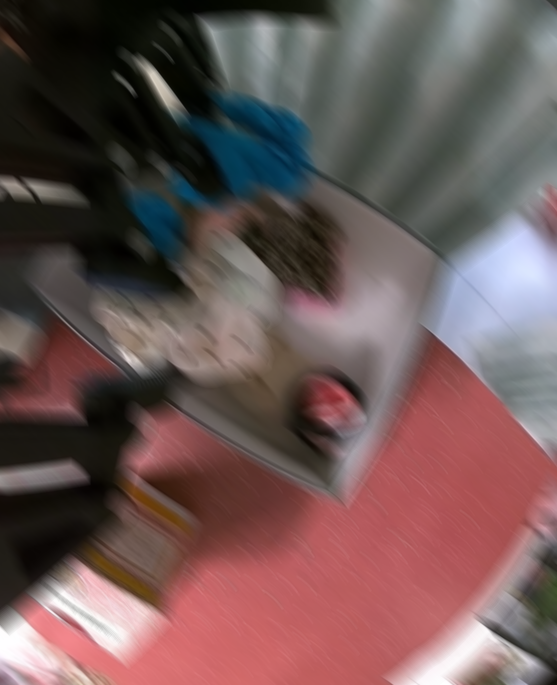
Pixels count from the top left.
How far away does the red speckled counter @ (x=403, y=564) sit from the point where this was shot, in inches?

Approximately 9.6 in

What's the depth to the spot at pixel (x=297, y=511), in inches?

Approximately 9.7 in

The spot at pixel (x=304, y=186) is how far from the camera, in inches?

Approximately 8.7 in

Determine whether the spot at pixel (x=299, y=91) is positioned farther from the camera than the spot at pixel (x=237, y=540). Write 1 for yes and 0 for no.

1

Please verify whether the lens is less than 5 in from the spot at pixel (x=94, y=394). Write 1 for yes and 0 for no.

1

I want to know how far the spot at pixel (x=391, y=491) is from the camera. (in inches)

Approximately 10.3 in

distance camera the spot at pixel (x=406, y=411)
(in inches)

Approximately 10.9 in

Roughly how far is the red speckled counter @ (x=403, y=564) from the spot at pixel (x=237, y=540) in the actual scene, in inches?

Approximately 7.9 in

